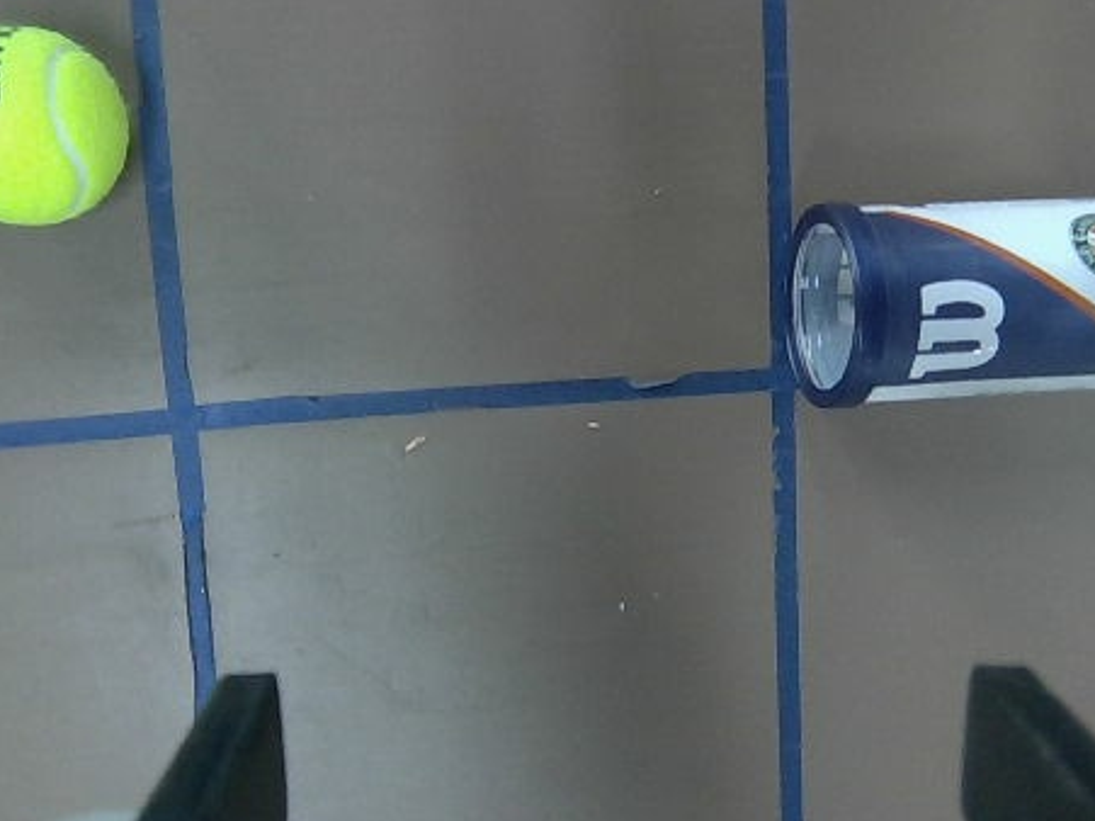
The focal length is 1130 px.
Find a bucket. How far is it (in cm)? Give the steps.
Position in the image: (1033, 299)
Edges: (1041, 201), (1047, 390)
Size in the image = sqrt((1047 - 1041)**2 + (390 - 201)**2) = 189 px
True size ~ 6.7 cm
Depth = focal length * true size / size in the image = 1130 * 6.7 / 189 = 40.1 cm
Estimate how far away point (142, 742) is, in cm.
44.6
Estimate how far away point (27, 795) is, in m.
0.443
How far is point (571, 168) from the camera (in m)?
0.442
